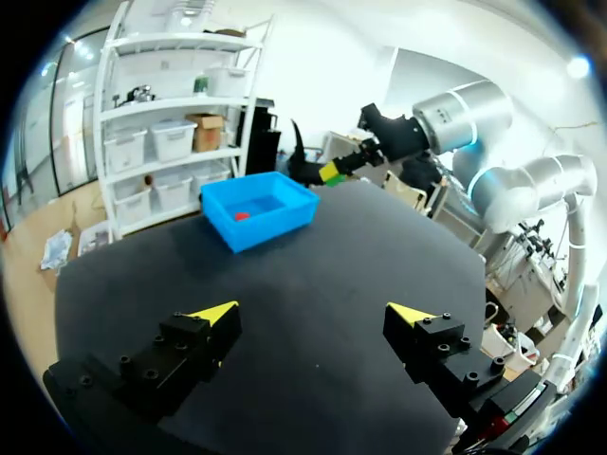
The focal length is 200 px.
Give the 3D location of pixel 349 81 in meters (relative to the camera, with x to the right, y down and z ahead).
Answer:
(0.562, -2.263, 2.336)

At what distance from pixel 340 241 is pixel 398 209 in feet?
1.284

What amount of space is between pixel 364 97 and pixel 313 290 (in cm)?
347.8

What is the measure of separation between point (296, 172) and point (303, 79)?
1373mm

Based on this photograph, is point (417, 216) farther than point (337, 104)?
No

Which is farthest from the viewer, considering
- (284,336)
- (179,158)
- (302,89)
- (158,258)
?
(302,89)

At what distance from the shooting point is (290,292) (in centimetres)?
31.9

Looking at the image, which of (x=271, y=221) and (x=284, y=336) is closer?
(x=284, y=336)

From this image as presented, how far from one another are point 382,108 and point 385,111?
74 millimetres

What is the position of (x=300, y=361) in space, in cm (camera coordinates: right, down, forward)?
(-1.6, 17.3, 22.7)

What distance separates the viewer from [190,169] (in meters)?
1.360

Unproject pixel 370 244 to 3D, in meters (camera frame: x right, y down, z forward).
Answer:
(0.149, 0.031, 0.495)

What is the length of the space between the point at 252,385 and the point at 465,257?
75.3 cm

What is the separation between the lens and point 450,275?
1.538ft

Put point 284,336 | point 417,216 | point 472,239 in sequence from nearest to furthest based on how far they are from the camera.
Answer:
point 284,336 < point 417,216 < point 472,239

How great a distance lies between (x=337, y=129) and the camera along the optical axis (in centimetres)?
277.0

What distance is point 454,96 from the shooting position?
0.193 m

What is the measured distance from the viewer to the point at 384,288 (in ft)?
1.236

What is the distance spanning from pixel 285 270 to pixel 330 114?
279.1 centimetres

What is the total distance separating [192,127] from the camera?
0.982m

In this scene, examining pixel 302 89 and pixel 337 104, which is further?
pixel 337 104

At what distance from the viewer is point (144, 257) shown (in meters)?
0.275

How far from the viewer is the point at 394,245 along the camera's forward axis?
20.45 inches
